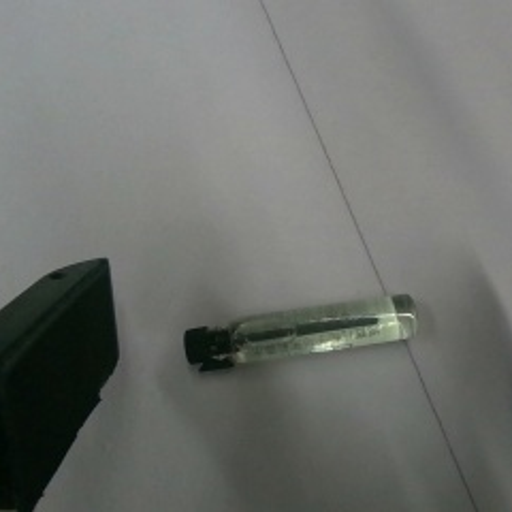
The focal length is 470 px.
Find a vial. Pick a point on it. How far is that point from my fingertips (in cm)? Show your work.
Where the fingertips would meet: at (315, 282), depth ~ 11.2 cm
Vial: at (344, 325), depth ~ 10.5 cm
Ahead = object depth - fingertip depth = 10.5 - 11.2 = -0.7 cm
Right of the fingertips ~ 0.6 cm
Down from the fingertips ~ 0.9 cm
Distance = sqrt(ahead**2 + right**2 + down**2) = sqrt((-0.7)**2 + 0.6**2 + 0.9**2) = 1.3 cm
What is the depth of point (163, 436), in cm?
10.8
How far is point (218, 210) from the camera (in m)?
0.12
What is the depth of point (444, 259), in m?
0.12
